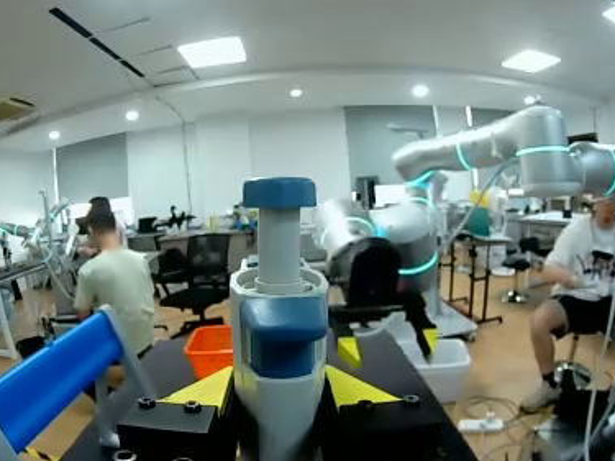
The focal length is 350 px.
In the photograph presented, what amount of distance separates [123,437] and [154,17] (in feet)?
9.479

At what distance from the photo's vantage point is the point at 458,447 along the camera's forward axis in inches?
17.65

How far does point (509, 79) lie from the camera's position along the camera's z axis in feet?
13.552

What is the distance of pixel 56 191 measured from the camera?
5114 millimetres

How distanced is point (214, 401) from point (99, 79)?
401.3 centimetres

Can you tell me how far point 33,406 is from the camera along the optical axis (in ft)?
0.773

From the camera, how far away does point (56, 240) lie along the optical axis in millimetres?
2628

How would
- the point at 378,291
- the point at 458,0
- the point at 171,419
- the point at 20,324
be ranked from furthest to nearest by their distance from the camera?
the point at 20,324
the point at 458,0
the point at 378,291
the point at 171,419

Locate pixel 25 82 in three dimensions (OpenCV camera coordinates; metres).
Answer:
(-2.746, -1.517, 2.377)

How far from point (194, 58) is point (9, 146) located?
3.746m

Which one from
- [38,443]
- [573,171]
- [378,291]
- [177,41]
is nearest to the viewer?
[378,291]

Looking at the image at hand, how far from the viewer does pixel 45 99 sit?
2.973 m

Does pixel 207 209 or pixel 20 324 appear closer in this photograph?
pixel 20 324

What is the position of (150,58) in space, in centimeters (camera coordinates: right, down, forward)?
(-149.6, -170.7, 285.6)

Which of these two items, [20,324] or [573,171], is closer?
[573,171]

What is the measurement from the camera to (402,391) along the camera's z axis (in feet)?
2.122

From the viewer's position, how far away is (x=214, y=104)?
4666mm

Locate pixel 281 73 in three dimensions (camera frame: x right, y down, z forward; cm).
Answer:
(-28.1, -187.4, 384.2)

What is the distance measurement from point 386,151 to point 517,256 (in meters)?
2.939

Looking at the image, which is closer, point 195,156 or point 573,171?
point 573,171

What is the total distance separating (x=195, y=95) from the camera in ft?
13.521

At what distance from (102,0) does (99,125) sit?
3276mm

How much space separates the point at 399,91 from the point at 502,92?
177.8cm
